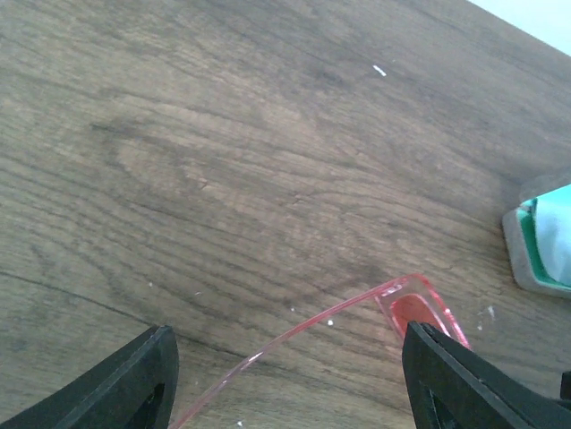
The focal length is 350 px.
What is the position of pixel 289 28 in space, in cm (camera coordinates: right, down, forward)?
(0.4, -17.2, 32.3)

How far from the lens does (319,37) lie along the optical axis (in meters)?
0.331

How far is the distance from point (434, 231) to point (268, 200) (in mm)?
132

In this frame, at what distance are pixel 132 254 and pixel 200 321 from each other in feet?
0.170

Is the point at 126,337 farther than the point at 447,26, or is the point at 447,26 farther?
the point at 447,26

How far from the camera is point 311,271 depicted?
219 mm

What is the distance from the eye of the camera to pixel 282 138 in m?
0.260

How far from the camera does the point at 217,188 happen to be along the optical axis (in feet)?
0.736

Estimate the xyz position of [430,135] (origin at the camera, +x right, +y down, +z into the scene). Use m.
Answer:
(0.132, -0.072, 0.317)

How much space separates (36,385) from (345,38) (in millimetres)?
355

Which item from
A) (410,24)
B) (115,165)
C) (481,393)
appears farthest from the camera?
(410,24)

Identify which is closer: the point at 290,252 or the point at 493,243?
the point at 290,252

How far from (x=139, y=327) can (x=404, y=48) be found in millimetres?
362

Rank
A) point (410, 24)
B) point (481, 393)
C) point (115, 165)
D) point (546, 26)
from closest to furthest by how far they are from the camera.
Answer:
point (481, 393) → point (115, 165) → point (410, 24) → point (546, 26)

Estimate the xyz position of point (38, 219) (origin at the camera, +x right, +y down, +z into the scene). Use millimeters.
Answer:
(-130, 3, 183)

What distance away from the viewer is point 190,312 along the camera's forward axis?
18.6 centimetres

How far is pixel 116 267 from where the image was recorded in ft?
0.605

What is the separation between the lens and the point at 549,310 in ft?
0.876

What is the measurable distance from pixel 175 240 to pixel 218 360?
7.0 centimetres

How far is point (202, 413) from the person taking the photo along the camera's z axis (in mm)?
167

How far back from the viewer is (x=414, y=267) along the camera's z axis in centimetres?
24.5

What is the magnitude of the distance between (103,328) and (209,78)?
0.186m

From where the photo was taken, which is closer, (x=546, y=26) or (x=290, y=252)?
(x=290, y=252)
